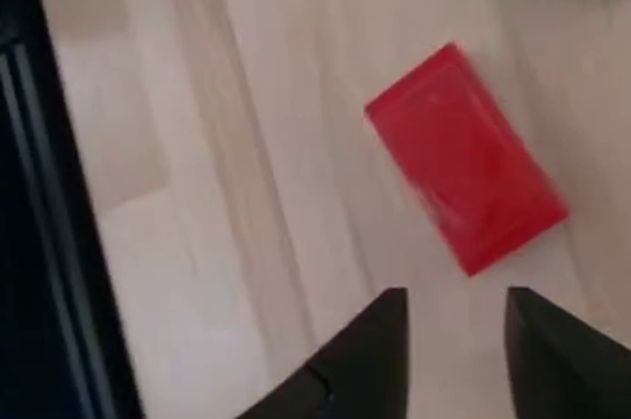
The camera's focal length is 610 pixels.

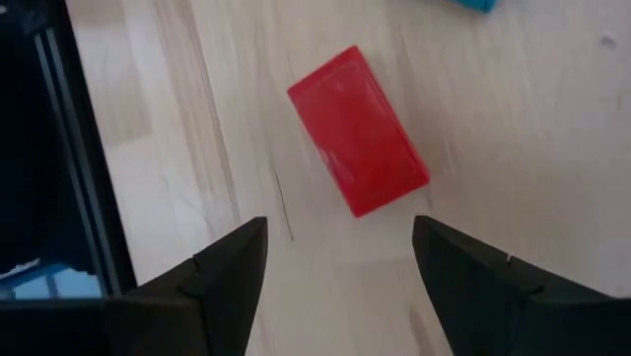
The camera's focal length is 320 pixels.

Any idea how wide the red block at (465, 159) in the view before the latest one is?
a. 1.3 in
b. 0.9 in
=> a
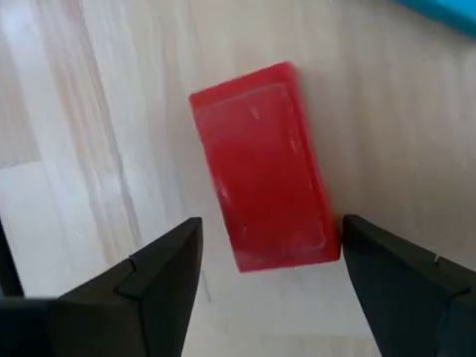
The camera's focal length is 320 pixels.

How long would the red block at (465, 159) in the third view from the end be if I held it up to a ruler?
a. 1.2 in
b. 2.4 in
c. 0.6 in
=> b
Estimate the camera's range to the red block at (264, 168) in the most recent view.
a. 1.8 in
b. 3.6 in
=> b
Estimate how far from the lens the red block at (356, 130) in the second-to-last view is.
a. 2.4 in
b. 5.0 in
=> b
